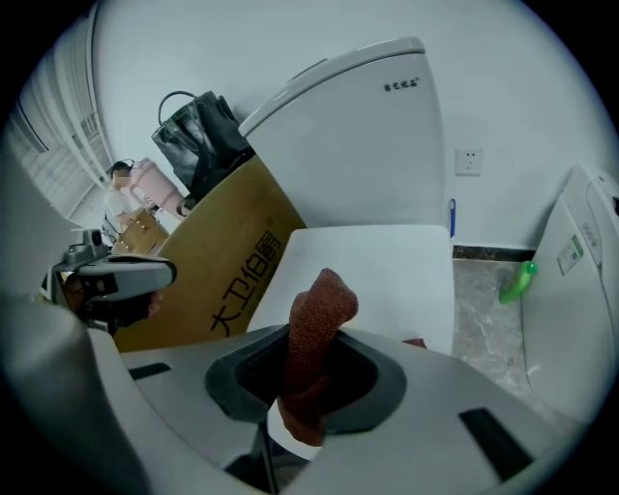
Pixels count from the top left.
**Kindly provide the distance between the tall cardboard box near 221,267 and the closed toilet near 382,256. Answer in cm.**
37.2 cm.

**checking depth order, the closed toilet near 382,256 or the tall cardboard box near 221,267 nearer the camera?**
The closed toilet.

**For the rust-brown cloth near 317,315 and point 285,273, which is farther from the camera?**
Point 285,273.

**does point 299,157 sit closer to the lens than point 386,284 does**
No.

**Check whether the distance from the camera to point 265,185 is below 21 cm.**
No.

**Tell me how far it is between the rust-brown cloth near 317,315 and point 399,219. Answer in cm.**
28.1 cm.

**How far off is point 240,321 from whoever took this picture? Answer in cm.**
38.0 cm.

